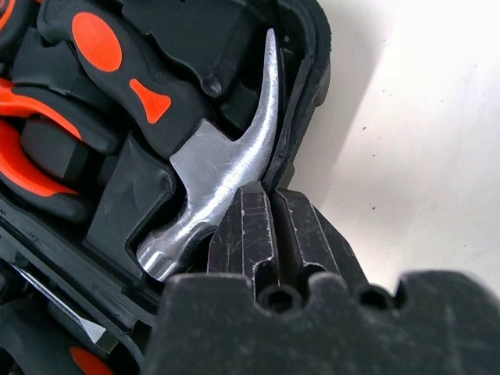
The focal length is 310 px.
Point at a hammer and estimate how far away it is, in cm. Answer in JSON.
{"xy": [212, 164], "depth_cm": 11.0}
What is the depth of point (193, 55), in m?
0.110
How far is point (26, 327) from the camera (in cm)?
14.4
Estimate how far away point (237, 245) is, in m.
0.068
